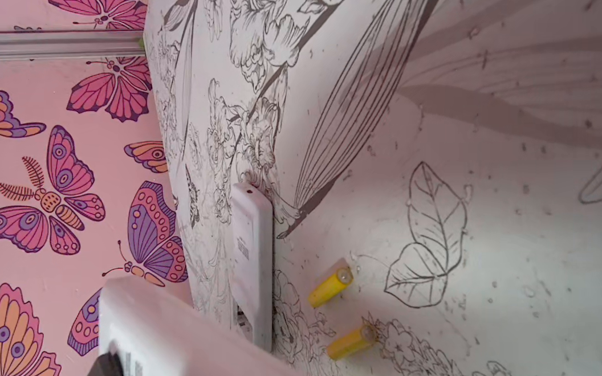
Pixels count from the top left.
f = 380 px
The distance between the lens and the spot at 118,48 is 69 centimeters.
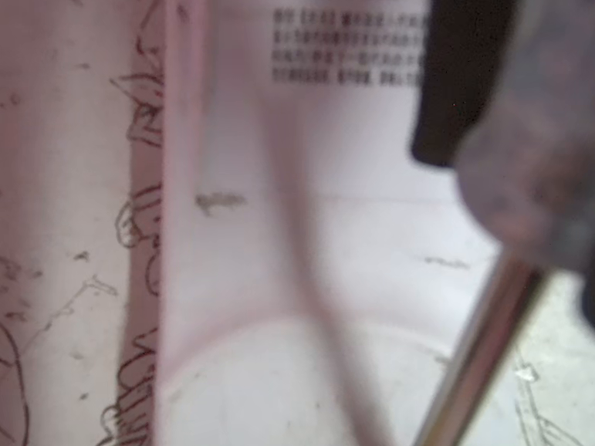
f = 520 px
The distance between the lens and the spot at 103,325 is 9 centimeters.
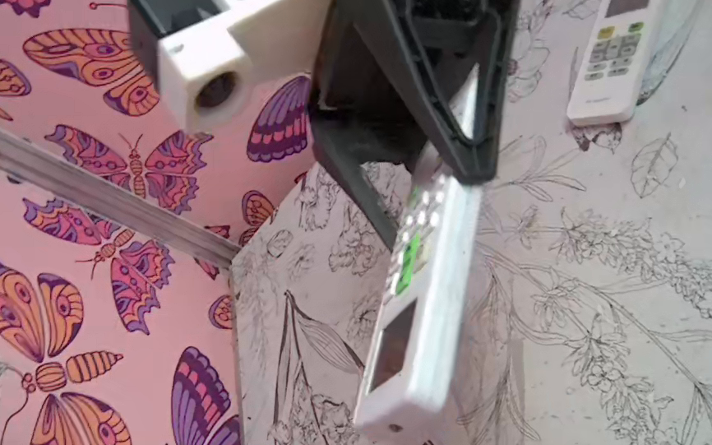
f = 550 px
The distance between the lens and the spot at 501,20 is 23 centimeters.
